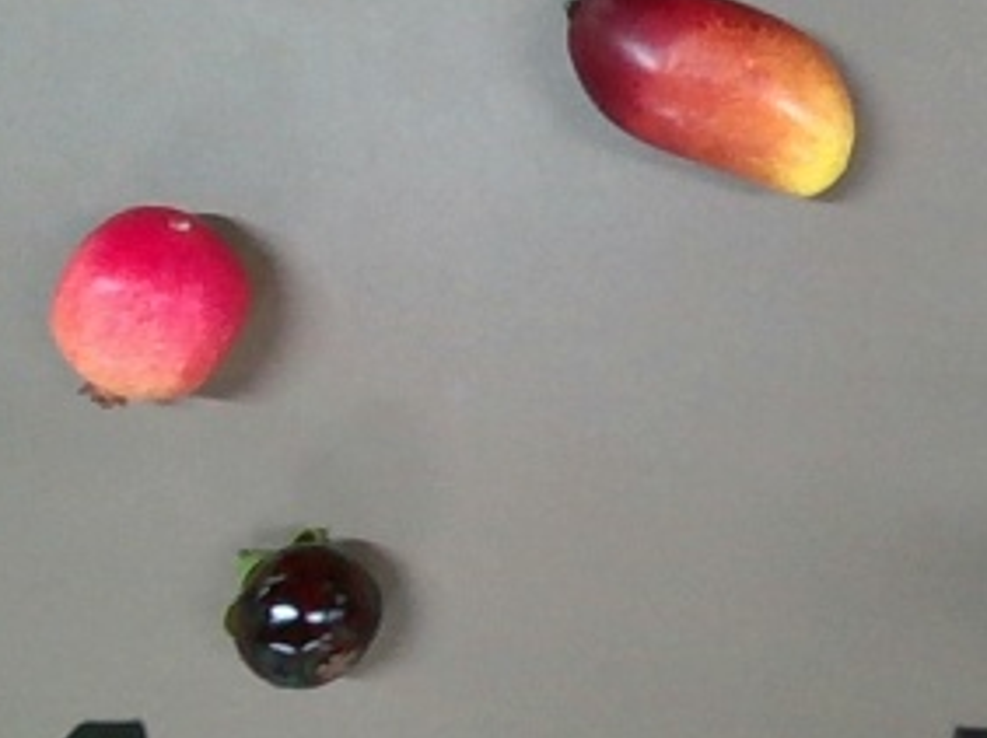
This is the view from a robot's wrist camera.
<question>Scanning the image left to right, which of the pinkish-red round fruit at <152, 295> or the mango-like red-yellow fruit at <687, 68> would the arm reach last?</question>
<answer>the mango-like red-yellow fruit</answer>
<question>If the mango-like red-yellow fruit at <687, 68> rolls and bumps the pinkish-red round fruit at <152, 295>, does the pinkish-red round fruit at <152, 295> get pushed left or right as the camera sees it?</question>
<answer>left</answer>
